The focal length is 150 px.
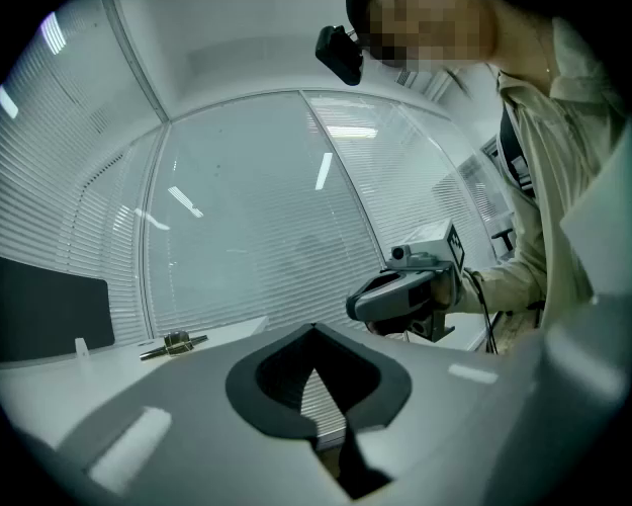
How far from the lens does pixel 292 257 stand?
59.6 cm

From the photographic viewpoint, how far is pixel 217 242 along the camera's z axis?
575 mm

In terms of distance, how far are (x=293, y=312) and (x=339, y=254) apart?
29.2 centimetres

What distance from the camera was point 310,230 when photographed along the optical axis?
62.2cm

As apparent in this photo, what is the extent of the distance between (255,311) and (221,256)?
0.852ft

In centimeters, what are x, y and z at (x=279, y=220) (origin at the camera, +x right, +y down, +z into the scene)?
(-15.1, -13.6, 61.5)

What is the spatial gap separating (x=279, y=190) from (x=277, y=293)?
1.443ft

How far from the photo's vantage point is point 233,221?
59.5cm

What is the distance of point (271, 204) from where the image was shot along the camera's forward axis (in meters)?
0.62

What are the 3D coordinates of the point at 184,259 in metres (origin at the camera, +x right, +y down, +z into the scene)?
(-0.572, 0.029, 0.546)

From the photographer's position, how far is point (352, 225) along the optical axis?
64.6 centimetres

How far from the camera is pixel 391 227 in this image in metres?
0.66

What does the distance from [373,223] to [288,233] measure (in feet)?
1.24

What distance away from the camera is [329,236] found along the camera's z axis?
625mm

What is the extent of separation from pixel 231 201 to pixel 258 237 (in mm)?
216

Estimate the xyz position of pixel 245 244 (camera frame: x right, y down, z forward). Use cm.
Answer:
(-28.6, -3.5, 58.5)

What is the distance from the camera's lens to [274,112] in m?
0.72

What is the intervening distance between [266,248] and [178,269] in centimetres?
42.0
